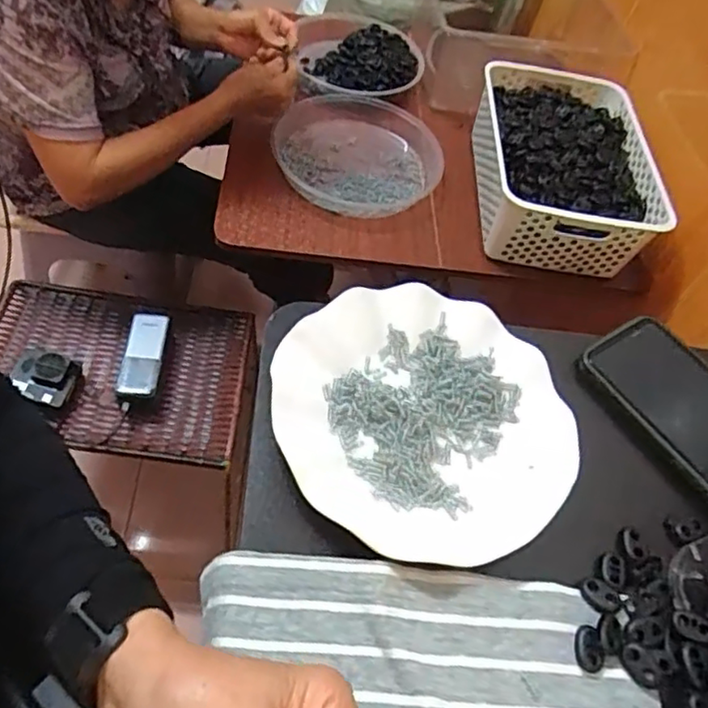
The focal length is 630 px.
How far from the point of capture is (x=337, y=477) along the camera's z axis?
1.235 ft

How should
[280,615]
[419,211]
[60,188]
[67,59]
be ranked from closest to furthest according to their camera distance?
1. [280,615]
2. [67,59]
3. [60,188]
4. [419,211]

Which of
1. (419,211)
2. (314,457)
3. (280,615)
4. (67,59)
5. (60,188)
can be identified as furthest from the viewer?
(419,211)

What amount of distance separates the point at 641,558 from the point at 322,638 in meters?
0.191

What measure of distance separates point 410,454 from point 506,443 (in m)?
0.064

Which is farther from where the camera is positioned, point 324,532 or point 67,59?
point 67,59

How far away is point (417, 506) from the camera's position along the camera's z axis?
376 mm

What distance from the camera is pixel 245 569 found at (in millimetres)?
343

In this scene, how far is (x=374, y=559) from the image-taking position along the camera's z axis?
0.351m

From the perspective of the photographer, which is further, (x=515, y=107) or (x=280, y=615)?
(x=515, y=107)

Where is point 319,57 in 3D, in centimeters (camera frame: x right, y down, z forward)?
(-6.0, -51.4, 104.3)

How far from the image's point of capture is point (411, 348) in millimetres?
438

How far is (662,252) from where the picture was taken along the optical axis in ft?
2.697

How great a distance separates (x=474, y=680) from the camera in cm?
33.9

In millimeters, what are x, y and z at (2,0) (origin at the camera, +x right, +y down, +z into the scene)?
(-375, -377, 615)

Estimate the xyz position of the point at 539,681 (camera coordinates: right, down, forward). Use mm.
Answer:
(94, 167, 348)

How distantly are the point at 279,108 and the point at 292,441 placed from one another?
1.962ft

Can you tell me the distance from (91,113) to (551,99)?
2.096ft

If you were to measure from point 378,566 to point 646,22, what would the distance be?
968 mm

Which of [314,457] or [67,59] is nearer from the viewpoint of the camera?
[314,457]

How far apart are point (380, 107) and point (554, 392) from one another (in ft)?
2.117

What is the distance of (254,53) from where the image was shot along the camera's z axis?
0.860 m

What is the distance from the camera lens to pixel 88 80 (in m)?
0.704
